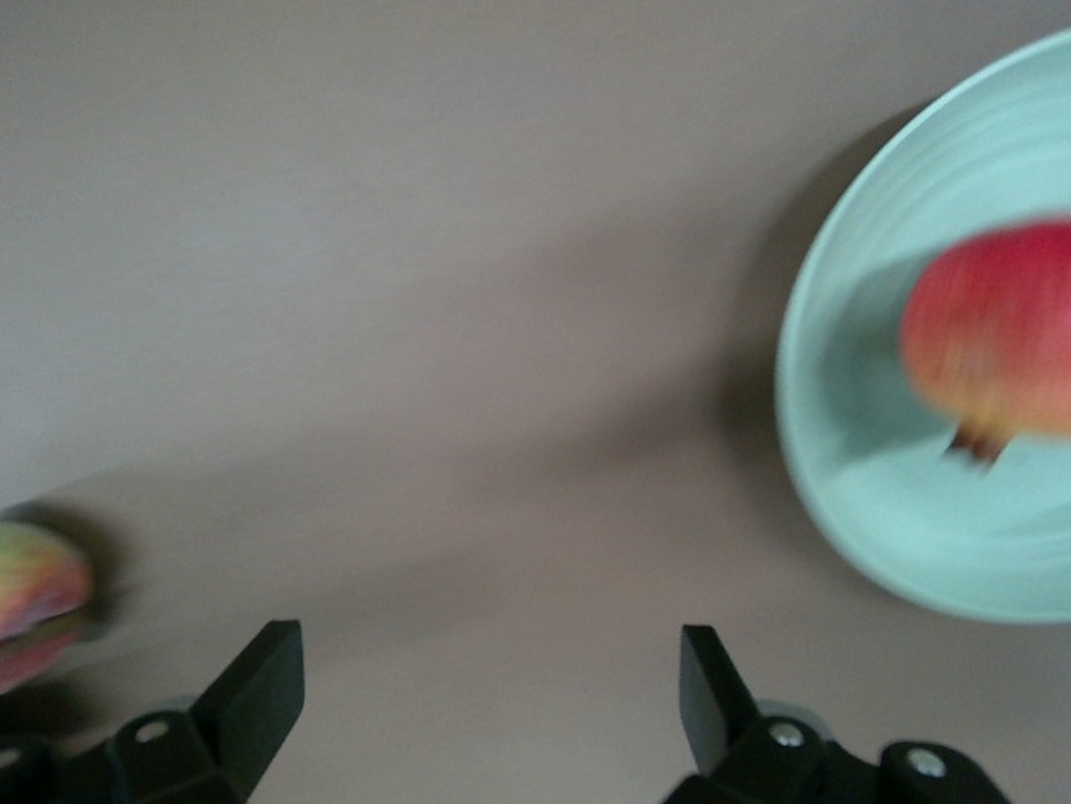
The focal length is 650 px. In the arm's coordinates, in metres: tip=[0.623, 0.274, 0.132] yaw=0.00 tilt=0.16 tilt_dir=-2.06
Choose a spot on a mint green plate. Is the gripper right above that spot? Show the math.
Mint green plate: at (871, 503)
Where the gripper would land: (534, 461)
Error right in the picture ≈ 0.144 m
Error up in the picture ≈ -0.011 m
Picture right, in the arm's axes = (cos(yaw), sin(yaw)) = (cos(0.00), sin(0.00)) = (1.000, 0.000)
Picture up, in the arm's axes = (-sin(yaw), cos(yaw)) = (0.000, 1.000)
Move = error right * picture right + error up * picture up = 0.144 * (1.000, 0.000) + (-0.011) * (0.000, 1.000) = (0.144, -0.011) m
New position = tip + move = (0.623, 0.274) + (0.144, -0.011) = (0.767, 0.263) m
Distance to move = sqrt(0.144^2 + (-0.011)^2) = 0.144 m
Lined up (within 0.02 m)? 0.144 >= 0.02, so no
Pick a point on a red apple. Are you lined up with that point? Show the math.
Red apple: at (996, 335)
Where the gripper would land: (534, 461)
Error right in the picture ≈ 0.141 m
Error up in the picture ≈ 0.070 m
Picture right, in the arm's axes = (cos(yaw), sin(yaw)) = (cos(0.00), sin(0.00)) = (1.000, 0.000)
Picture up, in the arm's axes = (-sin(yaw), cos(yaw)) = (0.000, 1.000)
Move = error right * picture right + error up * picture up = 0.141 * (1.000, 0.000) + 0.070 * (0.000, 1.000) = (0.141, 0.070) m
New position = tip + move = (0.623, 0.274) + (0.141, 0.070) = (0.764, 0.344) m
Distance to move = sqrt(0.141^2 + 0.070^2) = 0.157 m
Lined up (within 0.02 m)? 0.157 >= 0.02, so no
